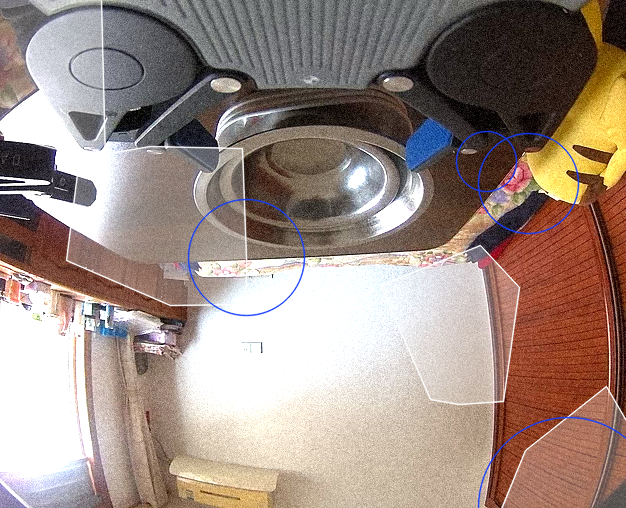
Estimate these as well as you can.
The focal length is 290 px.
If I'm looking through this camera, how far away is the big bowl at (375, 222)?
26.5 cm.
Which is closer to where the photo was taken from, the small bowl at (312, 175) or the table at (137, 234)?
The small bowl.
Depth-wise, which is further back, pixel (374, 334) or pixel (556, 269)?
Pixel (374, 334).
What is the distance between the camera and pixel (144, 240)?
47.5 cm.
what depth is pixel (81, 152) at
23.5 cm.
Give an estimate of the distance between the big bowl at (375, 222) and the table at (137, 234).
40.5 cm.
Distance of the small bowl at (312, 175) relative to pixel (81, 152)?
25.2 cm.
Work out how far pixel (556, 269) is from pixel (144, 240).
113.1 cm.
